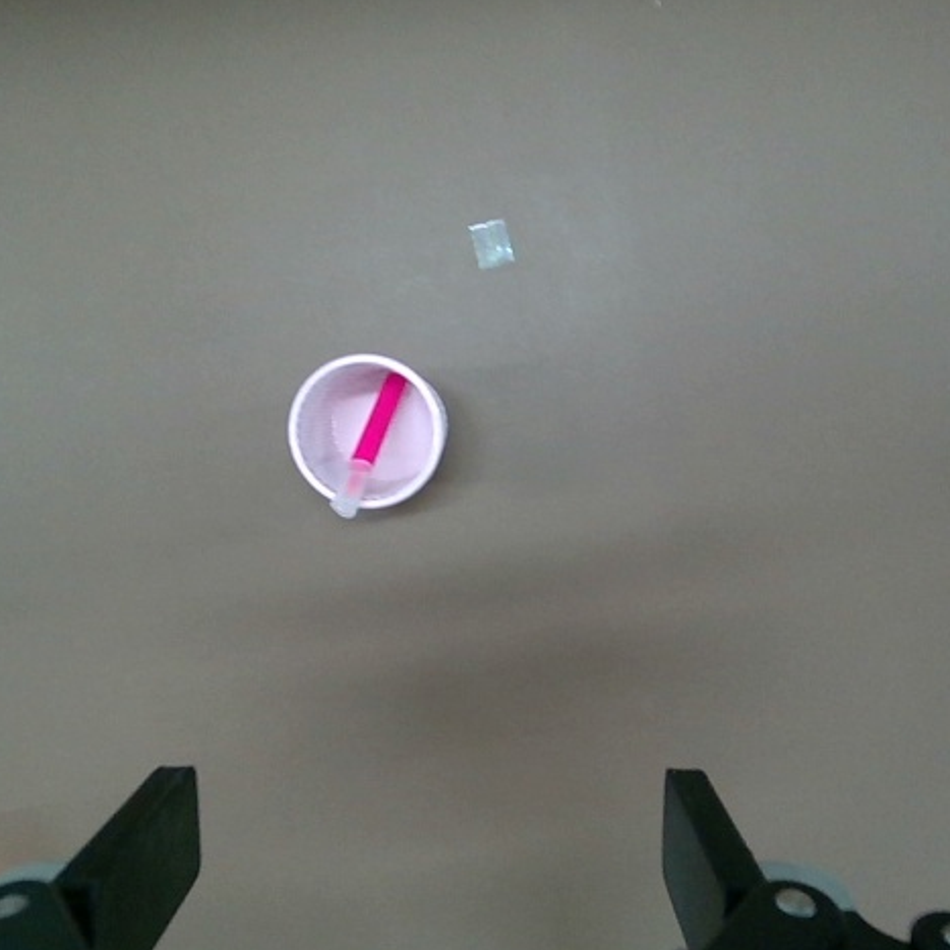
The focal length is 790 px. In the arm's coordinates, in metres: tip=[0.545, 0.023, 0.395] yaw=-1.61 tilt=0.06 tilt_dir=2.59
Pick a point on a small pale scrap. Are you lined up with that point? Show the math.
Small pale scrap: pixel (493, 251)
Going straight down, the gripper lands at: (487, 496)
Gap right in the image ≈ 0.006 m
Gap up in the image ≈ 0.167 m
Image right, in the arm's axes = (cos(yaw), sin(yaw)) = (cos(-1.61), sin(-1.61)) = (-0.039, -0.999)
Image up, in the arm's axes = (-sin(yaw), cos(yaw)) = (0.999, -0.039)
Move = gap right × image right + gap up × image up = 0.006 × (-0.039, -0.999) + 0.167 × (0.999, -0.039) = (0.167, -0.013) m
Target = tip + move = (0.545, 0.023) + (0.167, -0.013) = (0.712, 0.010) m
Length of the move = √(0.167² + (-0.013)²) = 0.168 m
Lined up (within 0.02 m)? 0.168 ≥ 0.02, so no
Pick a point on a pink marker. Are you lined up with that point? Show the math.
Pink marker: pixel (348, 499)
Going straight down, the gripper lands at: (487, 496)
Gap right in the image ≈ -0.077 m
Gap up in the image ≈ 0.016 m
Image right, in the arm's axes = (cos(yaw), sin(yaw)) = (cos(-1.61), sin(-1.61)) = (-0.039, -0.999)
Image up, in the arm's axes = (-sin(yaw), cos(yaw)) = (0.999, -0.039)
Move = gap right × image right + gap up × image up = -0.077 × (-0.039, -0.999) + 0.016 × (0.999, -0.039) = (0.019, 0.076) m
Target = tip + move = (0.545, 0.023) + (0.019, 0.076) = (0.564, 0.099) m
Length of the move = √(0.019² + 0.076²) = 0.078 m
Lined up (within 0.02 m)? 0.078 ≥ 0.02, so no
